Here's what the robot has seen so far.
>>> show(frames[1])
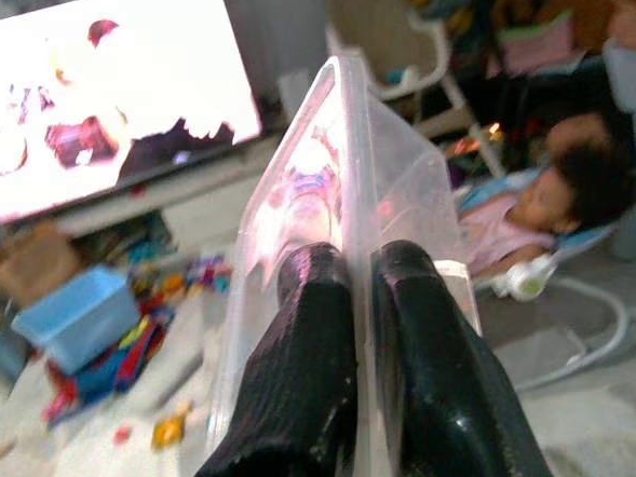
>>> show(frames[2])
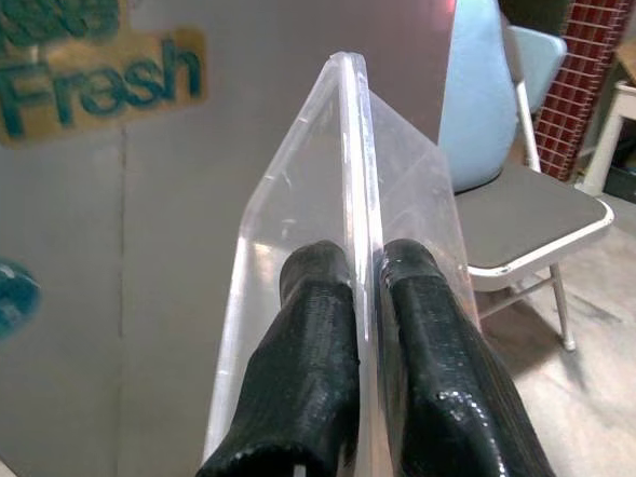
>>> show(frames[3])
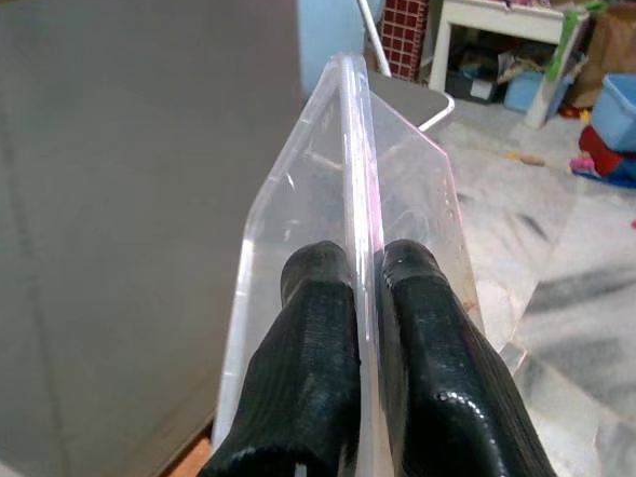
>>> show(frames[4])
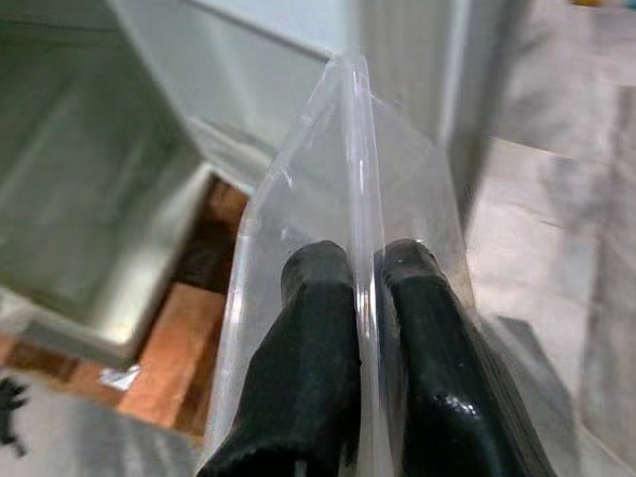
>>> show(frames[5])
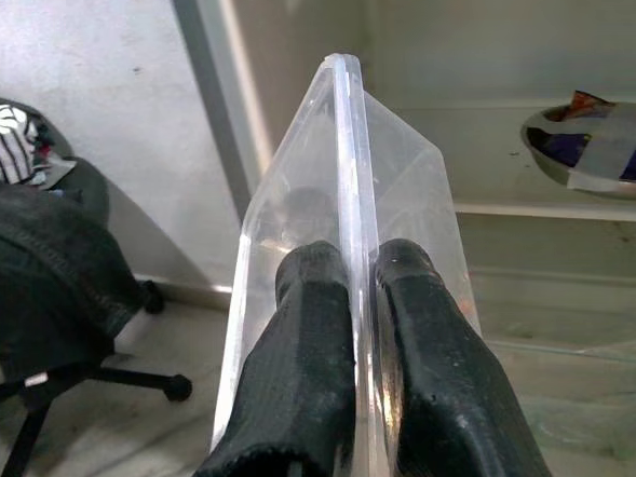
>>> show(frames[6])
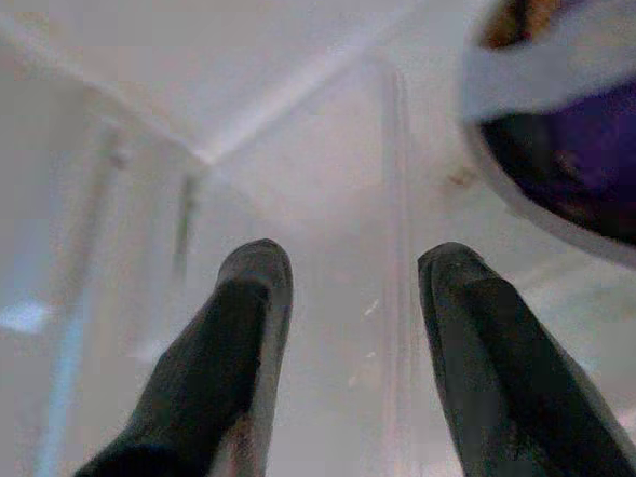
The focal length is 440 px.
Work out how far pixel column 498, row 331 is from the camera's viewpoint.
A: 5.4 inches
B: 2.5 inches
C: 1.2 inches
B
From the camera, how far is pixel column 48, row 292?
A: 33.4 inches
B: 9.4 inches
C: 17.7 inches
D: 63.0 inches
B
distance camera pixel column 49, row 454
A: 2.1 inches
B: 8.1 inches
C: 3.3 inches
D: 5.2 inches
B
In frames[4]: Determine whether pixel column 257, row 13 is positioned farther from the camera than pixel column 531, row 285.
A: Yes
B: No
B
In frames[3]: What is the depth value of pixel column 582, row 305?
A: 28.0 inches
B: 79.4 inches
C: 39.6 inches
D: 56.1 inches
C
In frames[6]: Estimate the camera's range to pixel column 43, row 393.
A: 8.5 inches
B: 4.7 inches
A
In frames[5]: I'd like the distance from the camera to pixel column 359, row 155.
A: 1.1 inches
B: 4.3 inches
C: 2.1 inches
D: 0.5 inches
B
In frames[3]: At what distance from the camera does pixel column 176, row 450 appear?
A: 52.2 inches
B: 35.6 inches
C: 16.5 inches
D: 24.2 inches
D
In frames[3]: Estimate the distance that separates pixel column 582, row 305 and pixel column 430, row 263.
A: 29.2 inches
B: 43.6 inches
B
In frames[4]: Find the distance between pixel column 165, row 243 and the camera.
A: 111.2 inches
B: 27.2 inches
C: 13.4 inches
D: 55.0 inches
B
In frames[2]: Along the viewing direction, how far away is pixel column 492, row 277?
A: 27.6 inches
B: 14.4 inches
A
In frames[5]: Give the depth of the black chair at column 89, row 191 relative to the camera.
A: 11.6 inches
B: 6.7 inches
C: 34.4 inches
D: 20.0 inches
C
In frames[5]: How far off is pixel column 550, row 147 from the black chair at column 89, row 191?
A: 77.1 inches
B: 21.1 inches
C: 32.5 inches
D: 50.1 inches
C
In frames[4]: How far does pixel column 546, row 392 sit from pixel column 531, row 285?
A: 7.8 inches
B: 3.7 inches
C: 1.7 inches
A
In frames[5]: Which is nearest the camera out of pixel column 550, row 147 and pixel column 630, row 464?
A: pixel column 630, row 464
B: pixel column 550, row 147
B
